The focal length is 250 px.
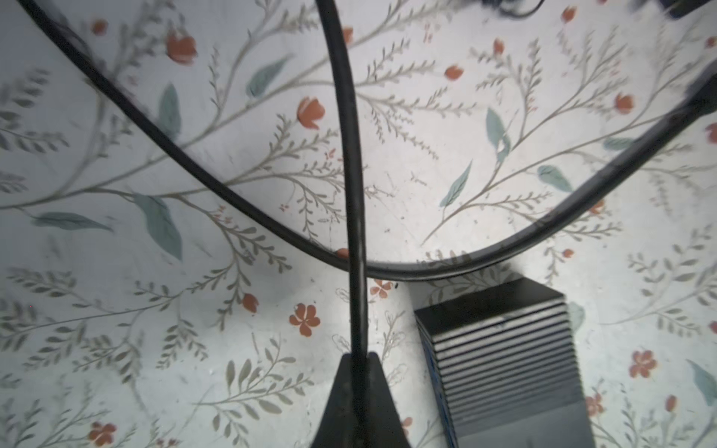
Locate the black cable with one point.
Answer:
(351, 155)

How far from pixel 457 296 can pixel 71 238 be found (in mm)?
213

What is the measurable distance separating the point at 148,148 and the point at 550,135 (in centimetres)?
21.9

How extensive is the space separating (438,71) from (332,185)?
8.1 centimetres

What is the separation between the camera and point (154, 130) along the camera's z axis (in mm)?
131

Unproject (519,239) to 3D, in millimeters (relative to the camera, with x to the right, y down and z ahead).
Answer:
(89, 8, 140)

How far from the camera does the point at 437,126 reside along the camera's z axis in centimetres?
13.8

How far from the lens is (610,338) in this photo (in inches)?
5.75

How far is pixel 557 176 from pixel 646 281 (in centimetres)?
7.9

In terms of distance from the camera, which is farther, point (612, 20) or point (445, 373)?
point (612, 20)

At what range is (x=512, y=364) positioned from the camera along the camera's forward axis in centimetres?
11.7

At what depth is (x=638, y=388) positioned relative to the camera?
14.8 centimetres

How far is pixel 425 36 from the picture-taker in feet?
0.445

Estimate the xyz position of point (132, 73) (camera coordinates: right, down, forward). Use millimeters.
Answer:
(-119, -74, 132)

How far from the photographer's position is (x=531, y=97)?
0.139 metres

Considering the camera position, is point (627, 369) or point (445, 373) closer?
point (445, 373)

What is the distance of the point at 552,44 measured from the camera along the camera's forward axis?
0.138 meters
